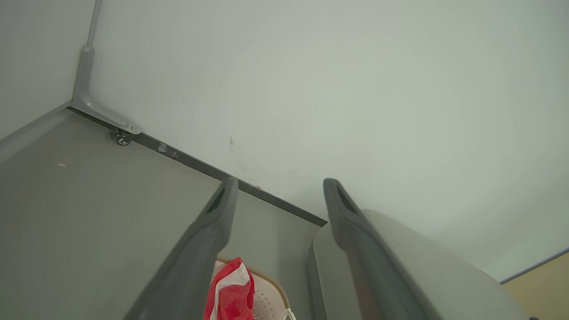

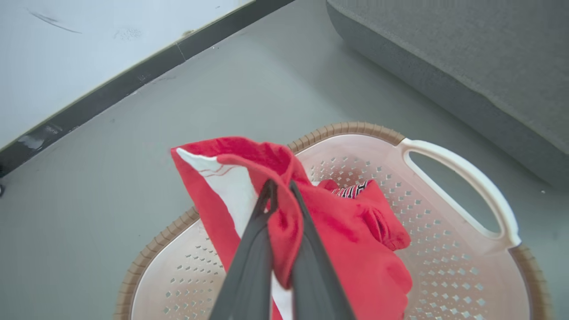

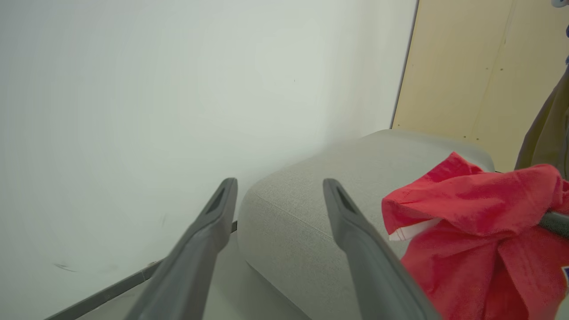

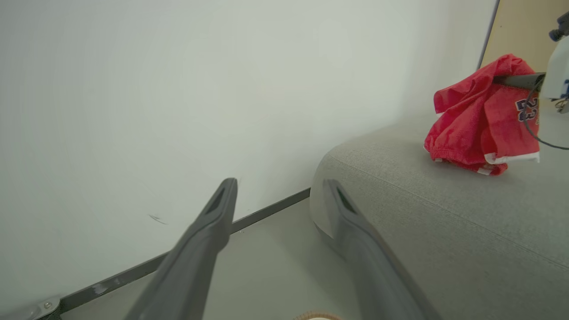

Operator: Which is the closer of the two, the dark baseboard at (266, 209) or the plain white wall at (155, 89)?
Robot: the plain white wall
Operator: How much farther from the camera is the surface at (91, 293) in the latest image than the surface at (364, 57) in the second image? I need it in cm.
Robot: 9.2 centimetres
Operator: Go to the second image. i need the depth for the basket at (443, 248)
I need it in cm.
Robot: approximately 21.5 centimetres
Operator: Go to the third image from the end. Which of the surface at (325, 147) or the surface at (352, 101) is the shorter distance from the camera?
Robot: the surface at (325, 147)
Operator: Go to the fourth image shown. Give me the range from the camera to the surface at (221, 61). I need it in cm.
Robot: approximately 58.1 centimetres
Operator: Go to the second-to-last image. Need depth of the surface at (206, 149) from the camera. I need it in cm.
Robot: approximately 75.5 centimetres
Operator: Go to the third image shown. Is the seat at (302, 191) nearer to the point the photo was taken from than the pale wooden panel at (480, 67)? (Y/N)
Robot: Y
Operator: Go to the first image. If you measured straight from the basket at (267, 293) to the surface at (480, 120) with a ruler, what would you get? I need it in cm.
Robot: approximately 94.9 centimetres
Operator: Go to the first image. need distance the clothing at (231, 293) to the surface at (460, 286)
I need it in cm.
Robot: approximately 66.8 centimetres
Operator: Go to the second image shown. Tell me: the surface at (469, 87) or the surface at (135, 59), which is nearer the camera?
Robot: the surface at (469, 87)
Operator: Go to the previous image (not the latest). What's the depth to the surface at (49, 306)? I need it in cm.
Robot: approximately 54.7 centimetres
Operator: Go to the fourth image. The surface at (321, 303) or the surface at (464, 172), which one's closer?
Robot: the surface at (464, 172)
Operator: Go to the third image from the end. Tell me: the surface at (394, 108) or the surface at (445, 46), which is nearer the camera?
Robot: the surface at (445, 46)
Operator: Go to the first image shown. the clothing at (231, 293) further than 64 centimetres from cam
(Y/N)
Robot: N
